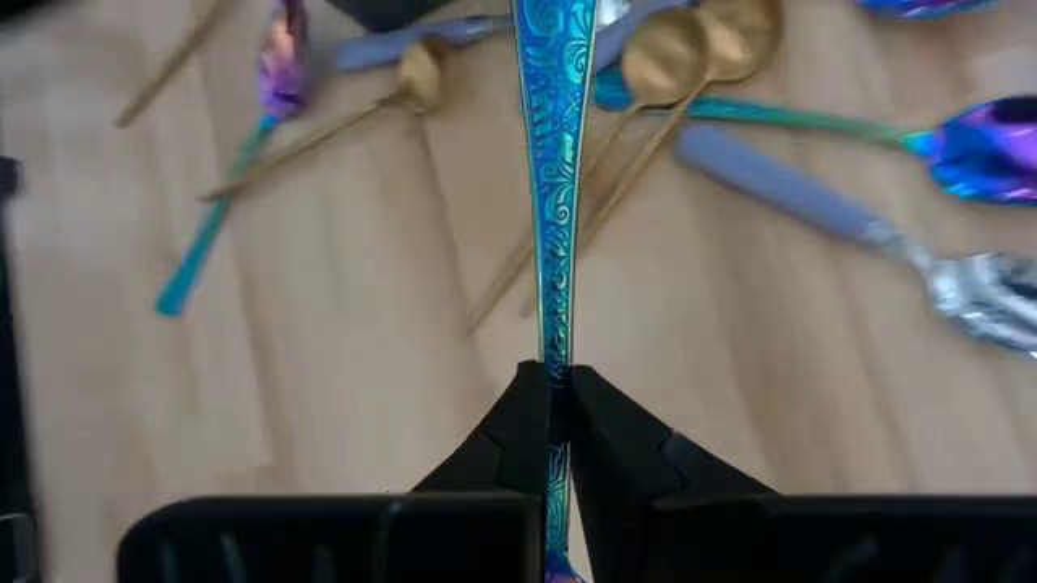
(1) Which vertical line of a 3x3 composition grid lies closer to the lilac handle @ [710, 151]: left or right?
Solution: right
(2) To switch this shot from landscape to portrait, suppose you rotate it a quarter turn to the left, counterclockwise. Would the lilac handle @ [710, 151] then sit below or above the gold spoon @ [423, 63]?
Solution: above
